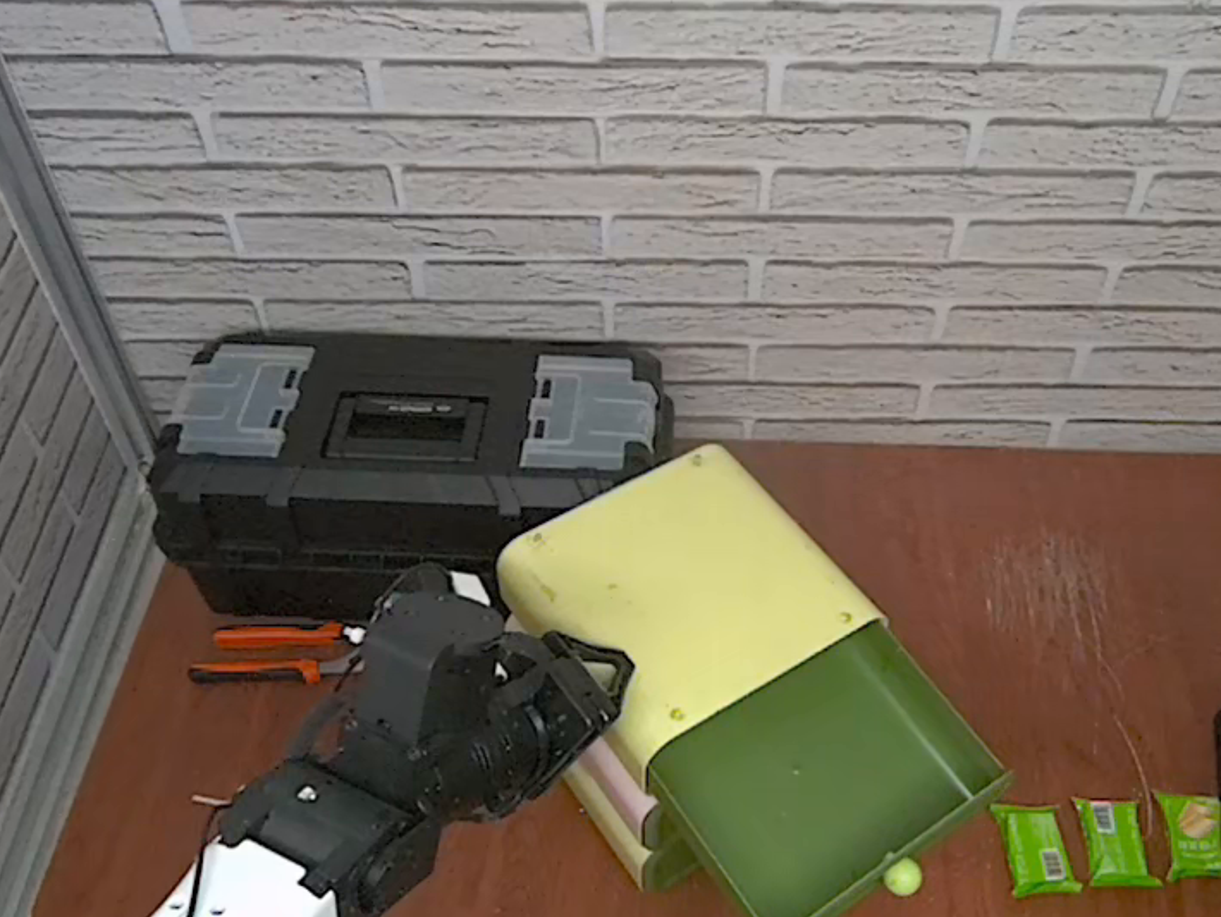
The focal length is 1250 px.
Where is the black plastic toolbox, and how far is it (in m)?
(289, 475), 0.972 m
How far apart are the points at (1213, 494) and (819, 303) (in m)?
0.445
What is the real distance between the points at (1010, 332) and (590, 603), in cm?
55.3
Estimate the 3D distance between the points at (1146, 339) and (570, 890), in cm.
73.1
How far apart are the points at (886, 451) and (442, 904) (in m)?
0.618
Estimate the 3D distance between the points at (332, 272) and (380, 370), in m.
0.133
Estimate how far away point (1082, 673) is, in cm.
107.6
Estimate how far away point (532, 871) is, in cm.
95.6
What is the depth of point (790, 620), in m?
0.831
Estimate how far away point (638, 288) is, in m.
1.125
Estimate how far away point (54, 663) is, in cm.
111.6
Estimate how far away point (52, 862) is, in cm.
95.6
